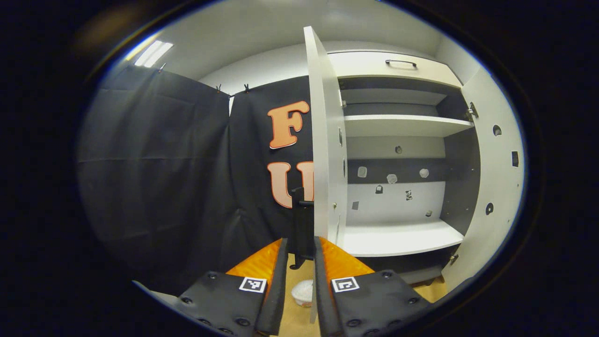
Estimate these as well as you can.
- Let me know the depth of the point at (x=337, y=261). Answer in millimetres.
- 83 mm
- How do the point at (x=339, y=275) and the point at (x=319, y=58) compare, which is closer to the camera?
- The point at (x=339, y=275)
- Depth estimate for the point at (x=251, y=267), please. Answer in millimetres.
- 77 mm
